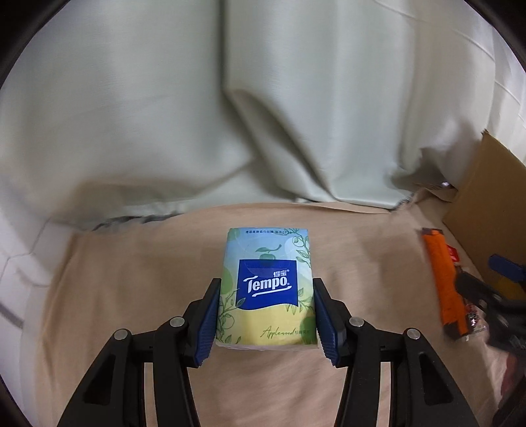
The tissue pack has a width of 0.049 metres.
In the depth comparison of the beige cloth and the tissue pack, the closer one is the tissue pack.
